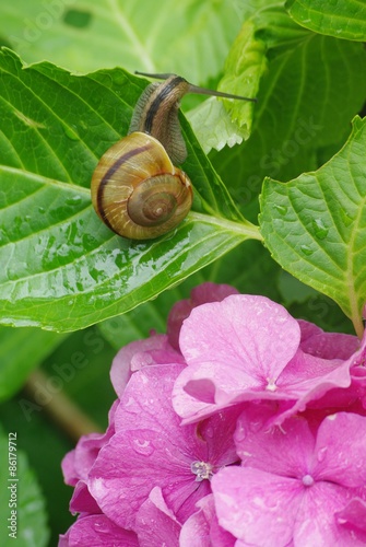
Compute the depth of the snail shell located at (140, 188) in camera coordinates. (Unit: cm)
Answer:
Approximately 30 cm.
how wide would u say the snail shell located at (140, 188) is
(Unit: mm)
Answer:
I'd say 23 mm.
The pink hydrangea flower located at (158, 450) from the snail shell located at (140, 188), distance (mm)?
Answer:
Somewhere around 70 mm.
